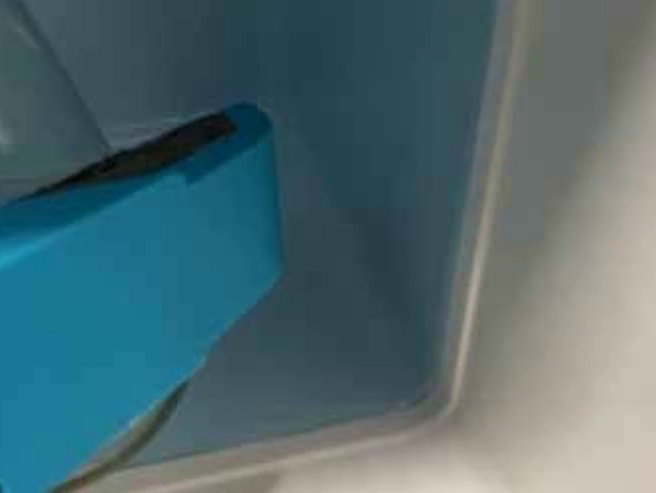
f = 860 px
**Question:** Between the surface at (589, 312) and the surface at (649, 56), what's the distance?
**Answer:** Approximately 3.5 centimeters

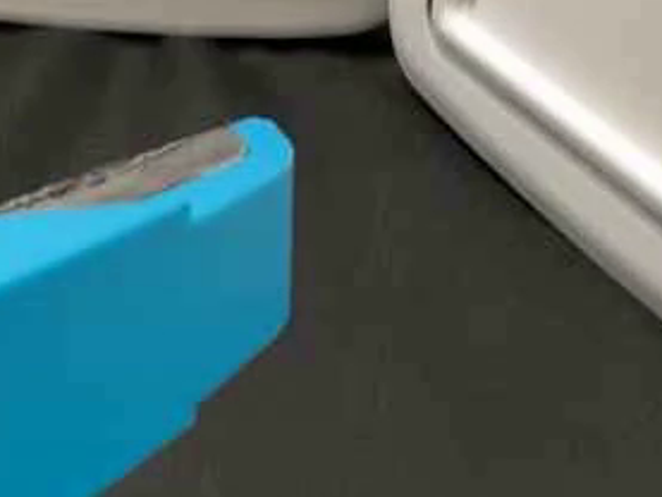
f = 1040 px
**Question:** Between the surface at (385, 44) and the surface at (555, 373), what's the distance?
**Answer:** Approximately 18.6 centimeters

